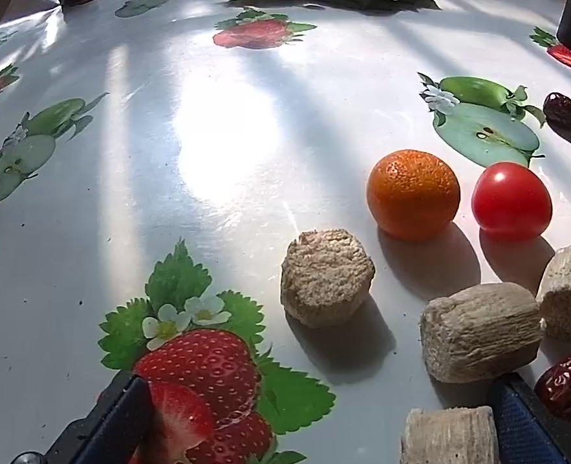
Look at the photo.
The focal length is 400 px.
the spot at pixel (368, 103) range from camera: 0.196 m.
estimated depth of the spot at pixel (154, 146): 0.187 m.
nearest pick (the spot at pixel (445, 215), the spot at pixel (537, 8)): The spot at pixel (445, 215).
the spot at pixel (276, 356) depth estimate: 0.117 m.
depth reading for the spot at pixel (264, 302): 0.129 m.
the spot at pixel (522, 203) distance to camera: 0.121 m.
